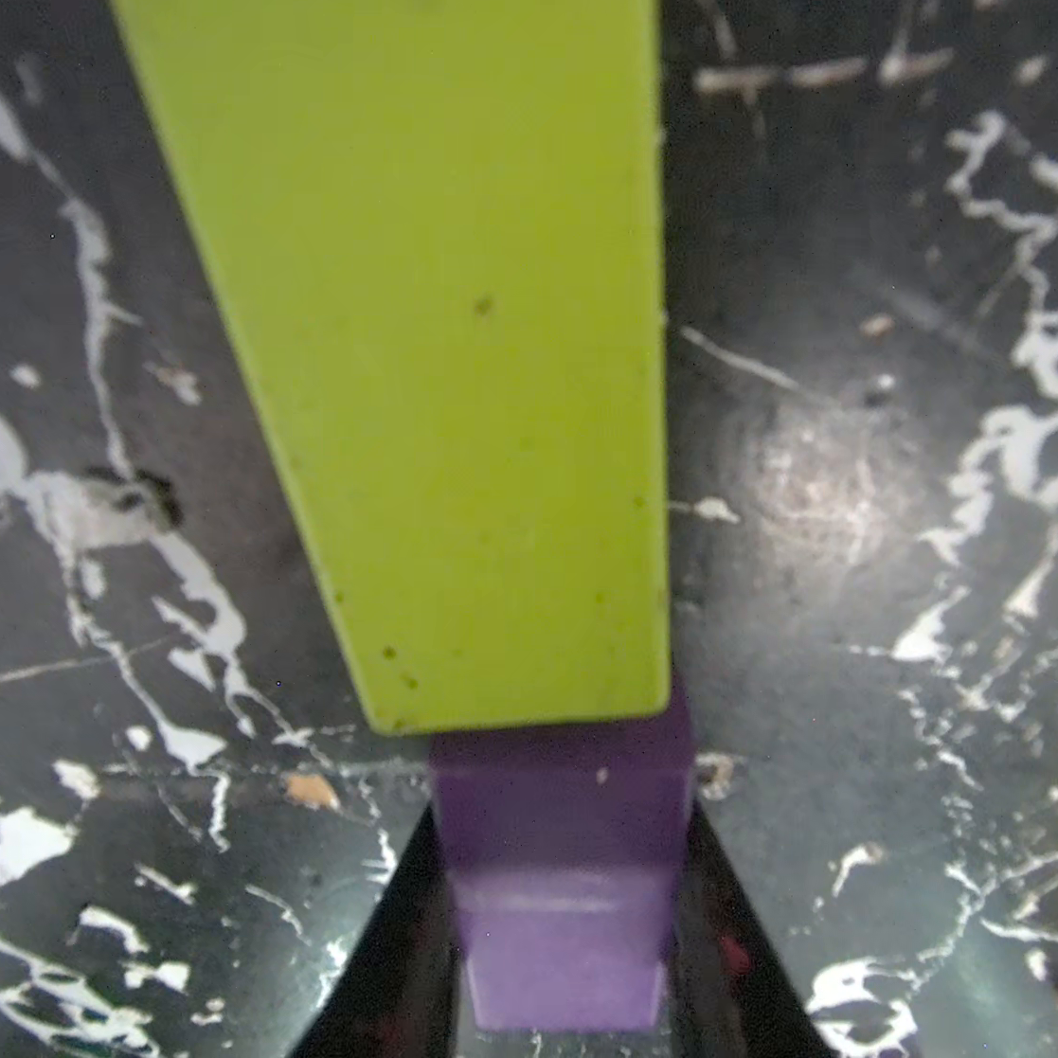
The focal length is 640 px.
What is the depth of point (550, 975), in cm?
8.7
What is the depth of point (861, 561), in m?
0.070
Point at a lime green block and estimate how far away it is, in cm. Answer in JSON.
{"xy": [435, 314], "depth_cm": 4.2}
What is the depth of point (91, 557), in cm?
7.2
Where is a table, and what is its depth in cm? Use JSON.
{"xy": [918, 414], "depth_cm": 6.1}
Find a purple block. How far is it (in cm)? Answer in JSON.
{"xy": [562, 826], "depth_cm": 7.2}
